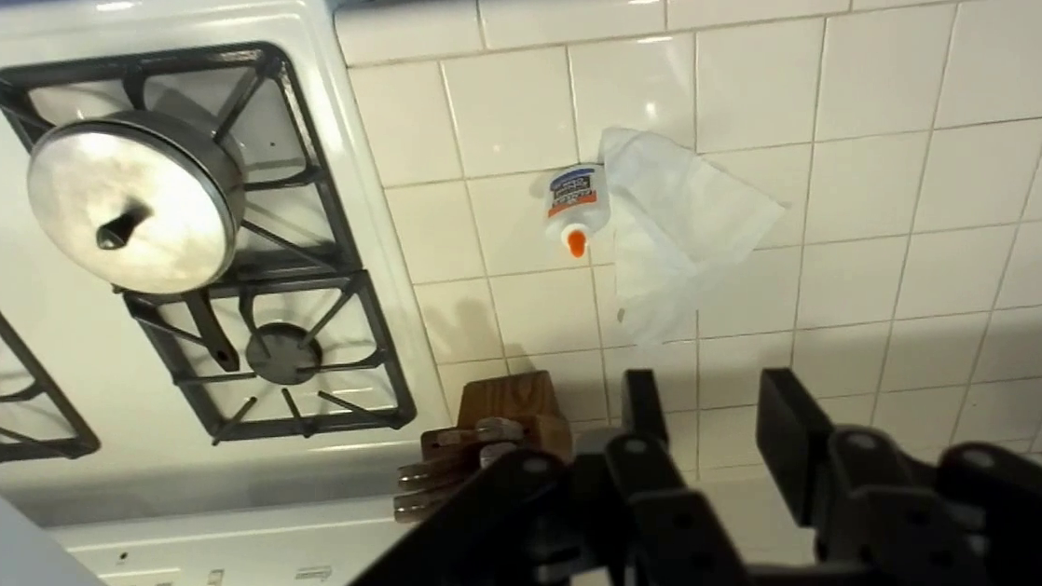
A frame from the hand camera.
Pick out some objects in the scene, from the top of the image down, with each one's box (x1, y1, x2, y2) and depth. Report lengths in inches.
- silver pot with lid: [28, 110, 245, 371]; 22.1 in
- white paper towel: [600, 128, 787, 346]; 27.4 in
- white glue bottle: [545, 164, 610, 258]; 22.9 in
- wooden knife block: [457, 371, 573, 462]; 30.4 in

